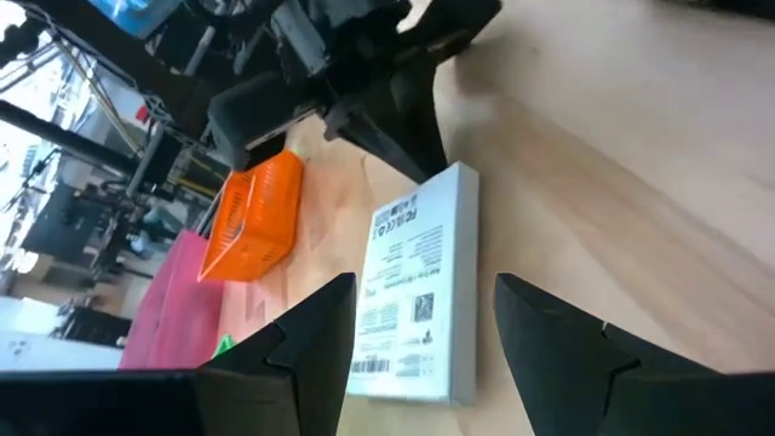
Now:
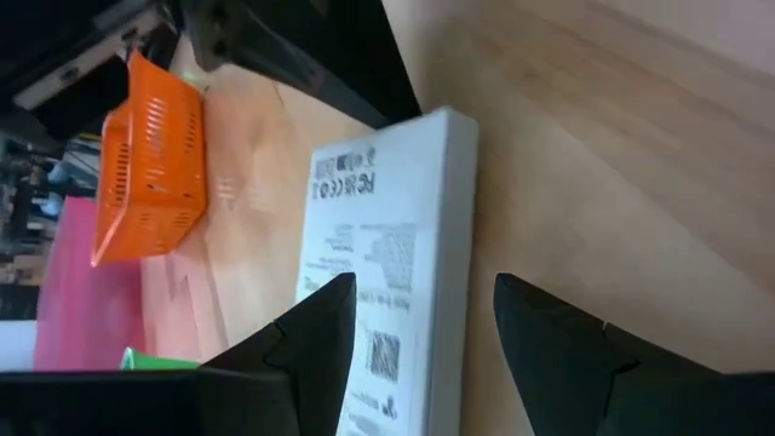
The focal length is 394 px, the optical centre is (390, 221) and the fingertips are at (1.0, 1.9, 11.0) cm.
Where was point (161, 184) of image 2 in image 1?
[264, 225]
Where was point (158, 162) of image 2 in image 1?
[265, 209]
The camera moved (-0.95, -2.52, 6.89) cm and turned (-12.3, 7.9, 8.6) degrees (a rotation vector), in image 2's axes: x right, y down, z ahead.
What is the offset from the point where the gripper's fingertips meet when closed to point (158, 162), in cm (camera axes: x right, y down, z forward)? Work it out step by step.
In image 1: (265, 209)
Lens distortion: small, but there's too little parallax to triangulate reliably
Estimated depth: about 29.0 cm
Right of the camera: about -17.4 cm
Down from the camera: about -4.4 cm
From the fingertips = (right, down, depth) - fingertips = (-17.4, -4.4, 29.0) - (1.0, 1.9, 11.0) = (-18.4, -6.3, 18.0) cm
Between the fingers? no
